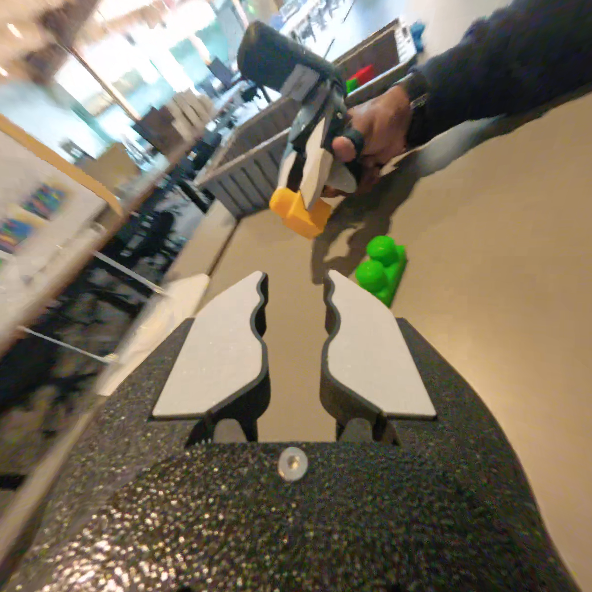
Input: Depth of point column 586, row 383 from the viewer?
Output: Depth: 14.7 centimeters.
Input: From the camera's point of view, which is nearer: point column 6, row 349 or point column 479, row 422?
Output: That's point column 479, row 422.
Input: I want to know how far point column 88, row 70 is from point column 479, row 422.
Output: I'd say 762.6 centimeters.
